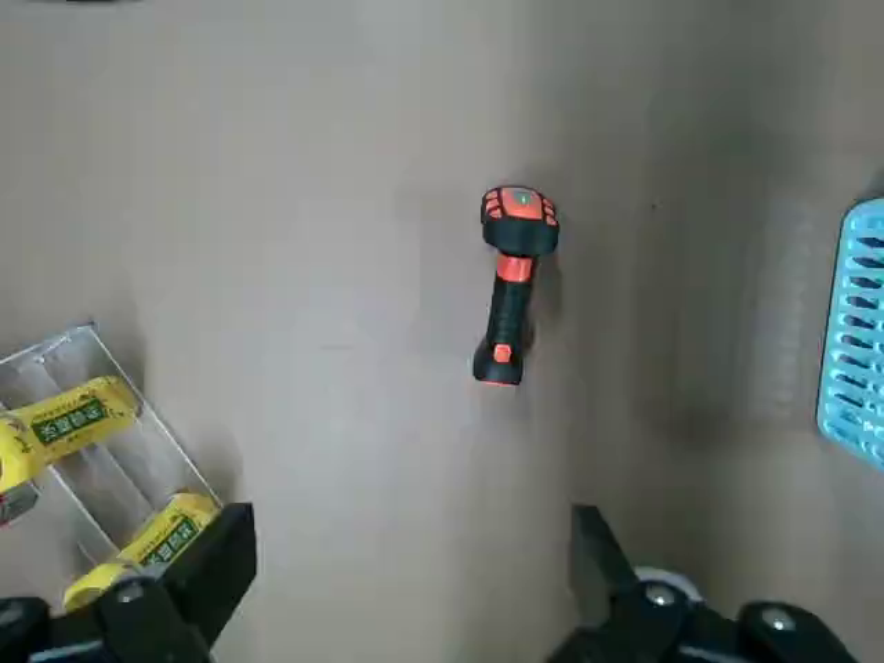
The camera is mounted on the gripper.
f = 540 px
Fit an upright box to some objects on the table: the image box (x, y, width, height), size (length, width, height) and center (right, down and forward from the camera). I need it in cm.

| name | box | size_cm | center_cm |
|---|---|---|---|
| red black barcode scanner | [474, 186, 85, 199] | [18.7, 6.8, 8.9] | [6.9, -4.5, 52.8] |

